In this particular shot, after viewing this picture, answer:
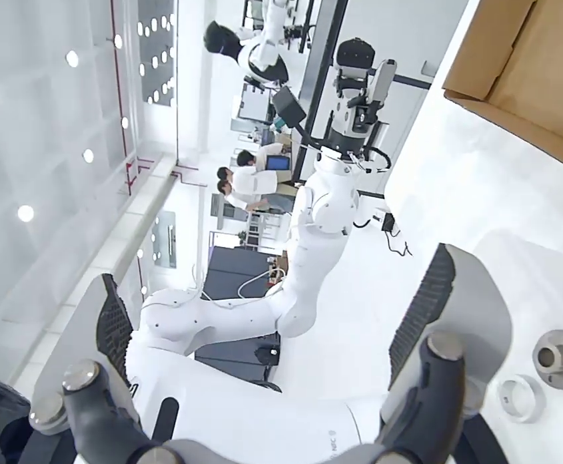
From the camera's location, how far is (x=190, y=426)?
0.380 meters

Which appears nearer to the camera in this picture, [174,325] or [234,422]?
[234,422]

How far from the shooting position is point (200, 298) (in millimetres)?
638

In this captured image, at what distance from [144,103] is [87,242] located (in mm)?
3131

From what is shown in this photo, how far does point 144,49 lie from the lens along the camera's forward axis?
21.004ft

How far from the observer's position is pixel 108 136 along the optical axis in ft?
20.927

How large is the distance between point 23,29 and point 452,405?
5949mm

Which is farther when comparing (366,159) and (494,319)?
(366,159)

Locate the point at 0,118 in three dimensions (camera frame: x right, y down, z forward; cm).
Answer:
(-362.0, -145.9, 406.5)

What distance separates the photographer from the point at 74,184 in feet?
18.503

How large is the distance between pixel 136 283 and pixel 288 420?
6.990 metres

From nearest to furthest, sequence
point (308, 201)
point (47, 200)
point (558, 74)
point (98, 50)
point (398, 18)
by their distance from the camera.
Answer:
point (558, 74)
point (308, 201)
point (398, 18)
point (47, 200)
point (98, 50)

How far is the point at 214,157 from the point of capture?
7.147 m

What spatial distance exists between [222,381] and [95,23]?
697.5 centimetres

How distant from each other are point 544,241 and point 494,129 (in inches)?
7.67

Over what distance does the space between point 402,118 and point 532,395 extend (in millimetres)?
819

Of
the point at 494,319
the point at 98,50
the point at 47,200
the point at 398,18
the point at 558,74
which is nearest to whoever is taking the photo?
the point at 494,319

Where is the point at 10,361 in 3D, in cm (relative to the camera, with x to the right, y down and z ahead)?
(-404.7, 192.0, 447.9)

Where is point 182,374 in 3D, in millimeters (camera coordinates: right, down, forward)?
(-142, 199, 433)

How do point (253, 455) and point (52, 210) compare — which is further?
point (52, 210)

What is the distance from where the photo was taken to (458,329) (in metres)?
0.082

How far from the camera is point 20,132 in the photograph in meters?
4.404

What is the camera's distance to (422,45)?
0.826 m
